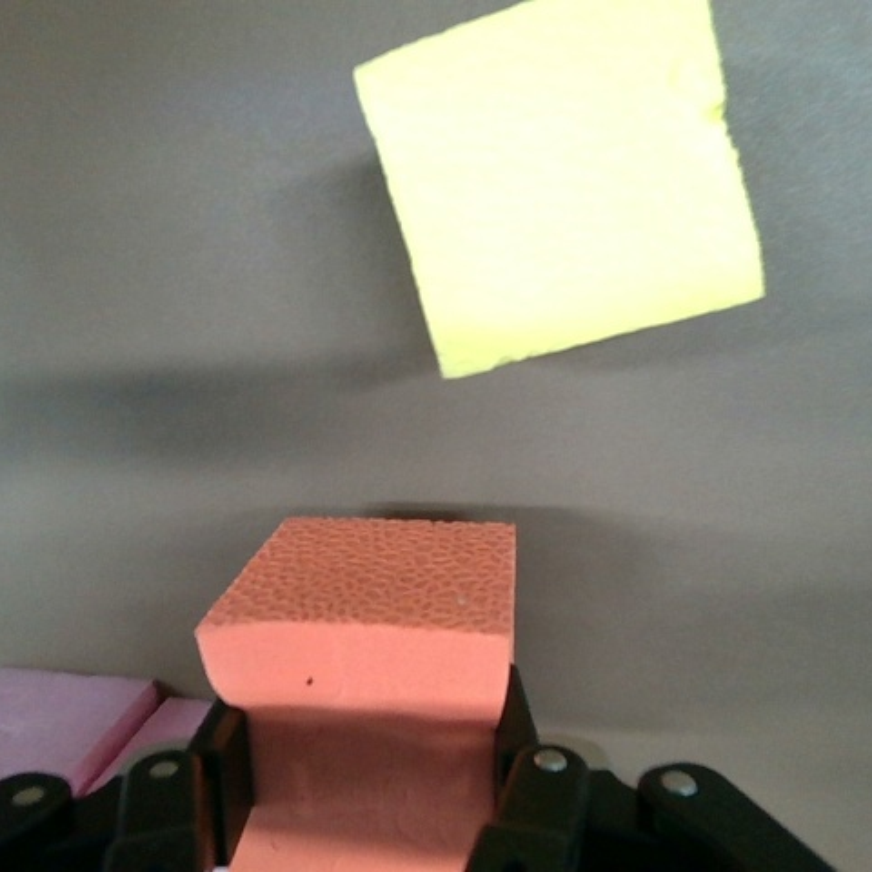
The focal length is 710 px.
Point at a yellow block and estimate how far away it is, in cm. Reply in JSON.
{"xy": [564, 182], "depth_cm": 12.1}
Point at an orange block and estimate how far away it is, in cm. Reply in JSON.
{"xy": [366, 638], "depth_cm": 12.6}
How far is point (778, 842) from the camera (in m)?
0.093
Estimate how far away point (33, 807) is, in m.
0.102
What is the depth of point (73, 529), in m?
0.231
